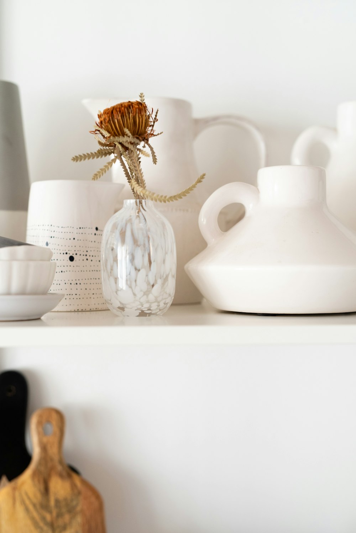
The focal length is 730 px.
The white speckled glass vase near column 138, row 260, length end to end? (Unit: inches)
around 4.7 in

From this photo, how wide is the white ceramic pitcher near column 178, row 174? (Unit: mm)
My estimate is 242 mm.

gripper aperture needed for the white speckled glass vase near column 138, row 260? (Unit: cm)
It's about 7.7 cm across.

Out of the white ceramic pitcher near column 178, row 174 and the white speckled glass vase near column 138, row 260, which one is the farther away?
The white ceramic pitcher is more distant.

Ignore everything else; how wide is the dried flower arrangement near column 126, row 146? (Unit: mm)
About 110 mm.

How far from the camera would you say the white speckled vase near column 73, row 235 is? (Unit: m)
Looks like 0.800 m.

